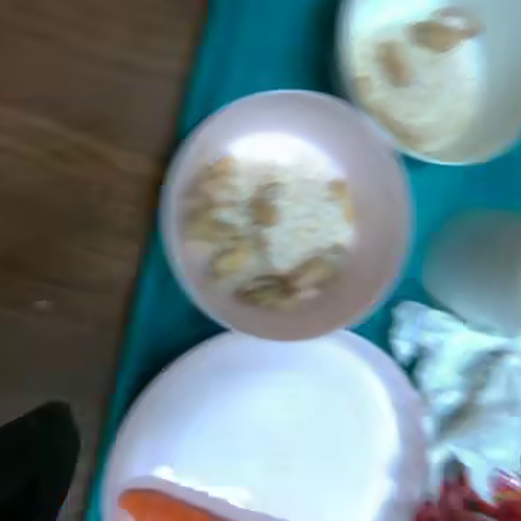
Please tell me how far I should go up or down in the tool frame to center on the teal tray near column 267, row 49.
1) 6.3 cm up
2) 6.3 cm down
1
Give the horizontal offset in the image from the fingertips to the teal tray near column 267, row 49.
1.9 cm left
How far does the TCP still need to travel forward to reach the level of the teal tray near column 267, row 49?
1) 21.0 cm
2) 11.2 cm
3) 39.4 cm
1
